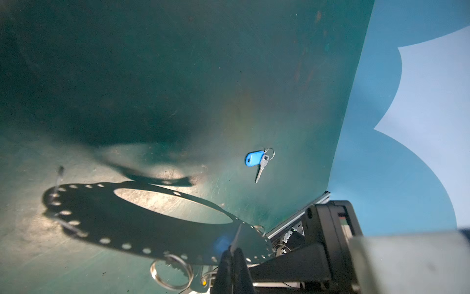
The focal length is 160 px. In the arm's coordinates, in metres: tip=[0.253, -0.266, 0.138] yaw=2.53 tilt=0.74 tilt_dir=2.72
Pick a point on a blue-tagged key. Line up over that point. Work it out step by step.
Blue-tagged key: pixel (255, 158)
Spot straight below the gripper: (153, 183)
Offset right in the image ≈ 0.166 m
Offset up in the image ≈ -0.009 m, ignoring height (the point only appears above the landing spot because of the viewpoint)
Image right, in the arm's axes = (cos(yaw), sin(yaw)) = (cos(2.53), sin(2.53)) = (-0.819, 0.574)
Image up, in the arm's axes = (-sin(yaw), cos(yaw)) = (-0.574, -0.819)
Move = offset right × image right + offset up × image up = 0.166 × (-0.819, 0.574) + (-0.009) × (-0.574, -0.819) = (-0.131, 0.103) m
Target = tip + move = (0.253, -0.266) + (-0.131, 0.103) = (0.122, -0.163) m
Length of the move = √((-0.131)² + 0.103²) = 0.167 m
Lined up before the move (within 0.02 m)? 0.167 ≥ 0.02, so no
